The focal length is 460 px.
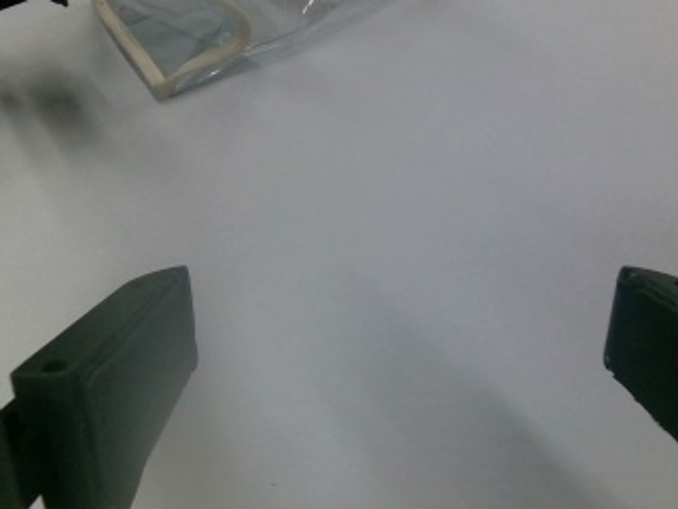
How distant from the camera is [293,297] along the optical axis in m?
0.180

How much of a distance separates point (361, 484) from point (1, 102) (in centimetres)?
35.7

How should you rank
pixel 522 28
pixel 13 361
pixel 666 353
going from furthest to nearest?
1. pixel 522 28
2. pixel 13 361
3. pixel 666 353

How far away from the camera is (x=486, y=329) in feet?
0.504

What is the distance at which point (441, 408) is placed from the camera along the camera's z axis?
14.2 centimetres

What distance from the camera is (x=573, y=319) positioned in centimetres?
14.9

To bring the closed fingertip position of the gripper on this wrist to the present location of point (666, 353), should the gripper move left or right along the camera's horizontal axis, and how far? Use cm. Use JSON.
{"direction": "right", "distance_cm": 4.3}

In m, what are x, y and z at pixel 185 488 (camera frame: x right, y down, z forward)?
(-0.048, 0.073, 0.145)

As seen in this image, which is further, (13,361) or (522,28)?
(522,28)

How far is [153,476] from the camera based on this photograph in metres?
0.150

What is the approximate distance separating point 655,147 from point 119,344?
21.5cm

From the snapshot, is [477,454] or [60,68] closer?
[477,454]

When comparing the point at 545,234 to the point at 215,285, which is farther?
the point at 215,285

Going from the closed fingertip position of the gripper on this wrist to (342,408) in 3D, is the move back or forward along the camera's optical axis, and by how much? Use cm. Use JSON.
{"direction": "forward", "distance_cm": 3.7}

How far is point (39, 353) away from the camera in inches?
2.55

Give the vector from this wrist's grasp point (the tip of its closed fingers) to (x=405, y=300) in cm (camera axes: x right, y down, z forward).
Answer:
(1.1, 1.0, 5.6)

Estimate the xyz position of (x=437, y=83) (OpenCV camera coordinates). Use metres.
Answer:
(0.053, -0.092, 0.246)

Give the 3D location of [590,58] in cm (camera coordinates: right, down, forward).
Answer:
(13.2, -10.3, 23.5)

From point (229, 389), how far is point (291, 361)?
0.076 feet

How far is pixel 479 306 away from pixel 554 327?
25 millimetres

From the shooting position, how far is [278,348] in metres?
0.167

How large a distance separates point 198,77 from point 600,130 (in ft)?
0.755

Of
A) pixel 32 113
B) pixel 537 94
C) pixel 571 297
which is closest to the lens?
pixel 571 297

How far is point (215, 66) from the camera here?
11.37 inches

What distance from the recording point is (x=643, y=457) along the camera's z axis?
12.1cm

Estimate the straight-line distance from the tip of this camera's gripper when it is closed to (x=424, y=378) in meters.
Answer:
0.052

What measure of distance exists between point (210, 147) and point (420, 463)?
0.191 m
